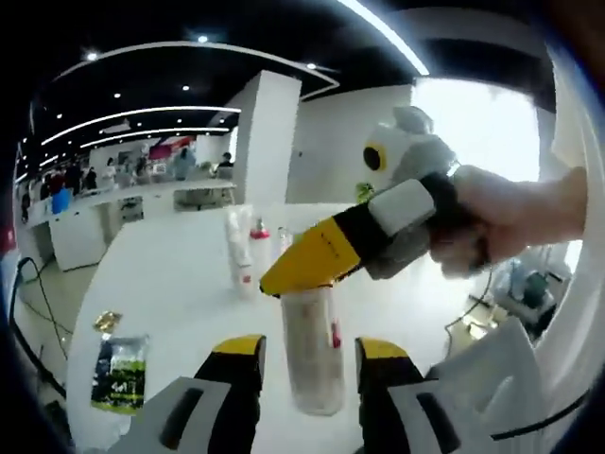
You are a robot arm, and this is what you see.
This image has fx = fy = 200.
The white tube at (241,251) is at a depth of 35 cm.
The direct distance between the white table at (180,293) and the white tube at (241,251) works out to 18 cm.
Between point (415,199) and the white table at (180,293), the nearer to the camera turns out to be point (415,199).
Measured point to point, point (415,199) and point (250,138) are 274 cm apart.
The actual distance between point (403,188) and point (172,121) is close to 633 cm.
